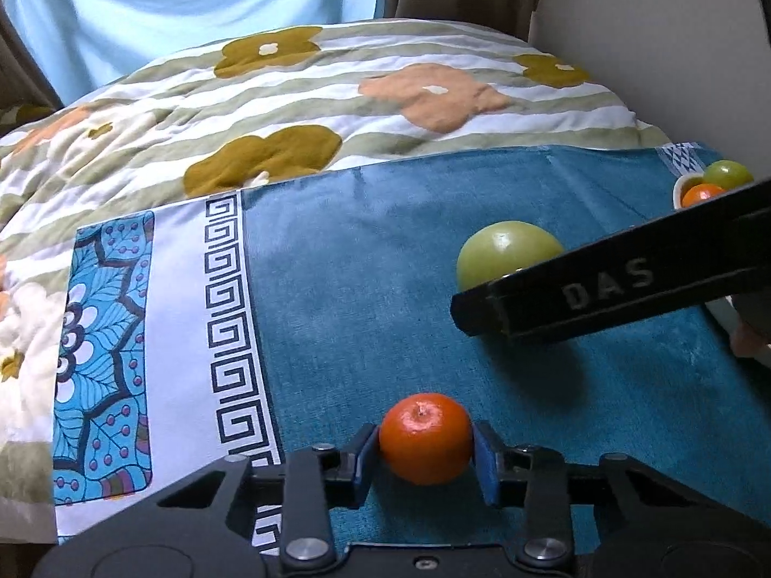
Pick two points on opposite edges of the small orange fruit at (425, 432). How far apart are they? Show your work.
True size: about 3.3 cm
Endpoints: (425, 393), (425, 485)
Size in pixels = 485 - 393 = 92 px
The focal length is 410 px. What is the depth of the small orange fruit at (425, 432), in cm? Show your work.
Depth = focal length * true size / size in pixels = 410 * 3.3 / 92 = 14.7 cm
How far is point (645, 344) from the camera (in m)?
0.21
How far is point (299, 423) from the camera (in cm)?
16.8
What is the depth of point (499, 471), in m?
0.10
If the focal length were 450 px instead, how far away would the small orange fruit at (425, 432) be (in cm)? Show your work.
Depth = focal length * true size / size in pixels = 450 * 3.3 / 92 = 16.1 cm
